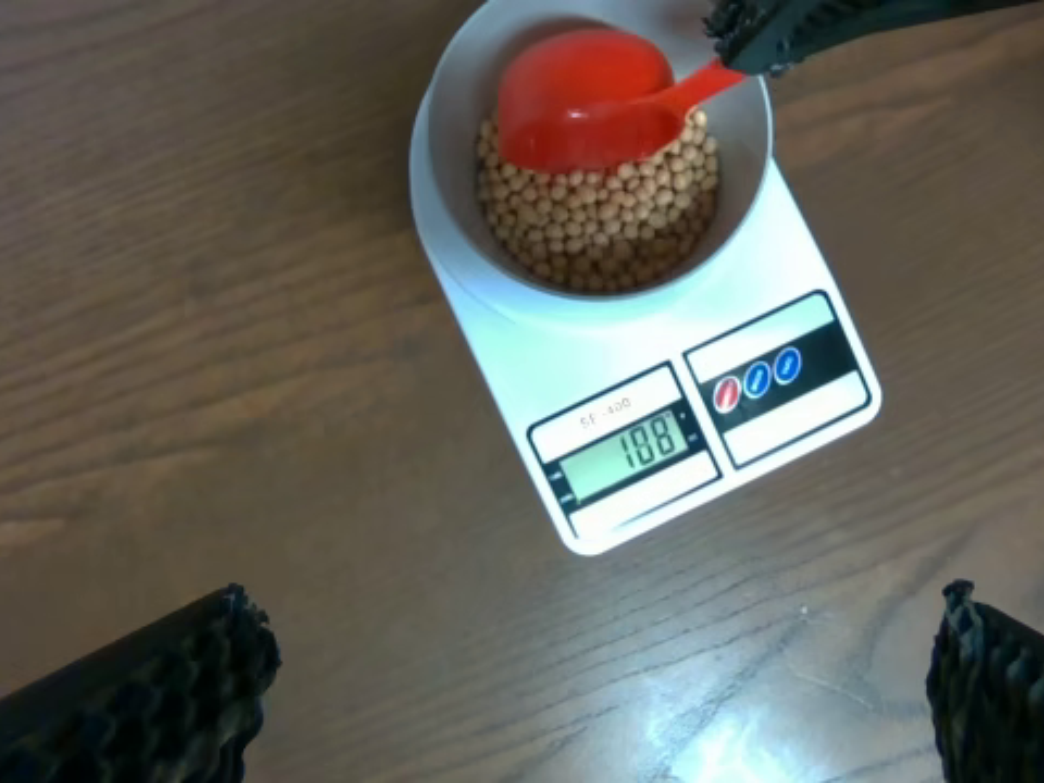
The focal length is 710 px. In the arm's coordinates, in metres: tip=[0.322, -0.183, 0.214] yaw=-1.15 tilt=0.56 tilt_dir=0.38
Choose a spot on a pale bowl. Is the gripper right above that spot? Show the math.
Pale bowl: pixel (451, 185)
Where the gripper would land: (592, 523)
Error right in the image ≈ -0.051 m
Error up in the image ≈ 0.123 m
Image right, in the arm's axes = (cos(yaw), sin(yaw)) = (cos(-1.15), sin(-1.15)) = (0.408, -0.913)
Image up, in the arm's axes = (-sin(yaw), cos(yaw)) = (0.913, 0.408)
Move = error right · image right + error up · image up = -0.051 · (0.408, -0.913) + 0.123 · (0.913, 0.408) = (0.091, 0.097) m
New position = tip + move = (0.322, -0.183) + (0.091, 0.097) = (0.413, -0.086) m
Distance to move = √(0.091² + 0.097²) = 0.133 m
Lined up (within 0.02 m)? 0.133 ≥ 0.02, so no
